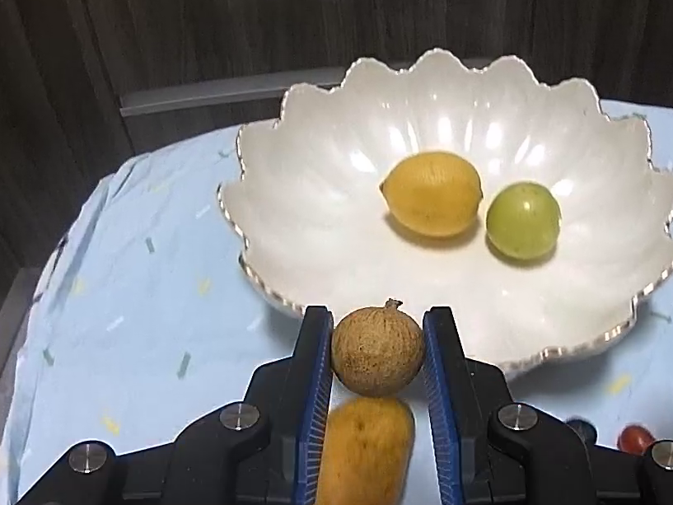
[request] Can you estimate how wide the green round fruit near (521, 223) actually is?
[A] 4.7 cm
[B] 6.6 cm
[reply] A
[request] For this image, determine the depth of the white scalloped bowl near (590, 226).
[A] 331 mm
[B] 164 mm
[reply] A
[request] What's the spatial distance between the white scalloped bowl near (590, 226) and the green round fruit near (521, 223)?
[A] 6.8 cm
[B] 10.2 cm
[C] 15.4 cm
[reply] A
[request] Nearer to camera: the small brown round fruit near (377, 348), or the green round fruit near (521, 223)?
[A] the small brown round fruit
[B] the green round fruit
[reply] A
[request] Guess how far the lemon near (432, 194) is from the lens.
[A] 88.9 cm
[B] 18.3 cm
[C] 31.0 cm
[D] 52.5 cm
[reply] C
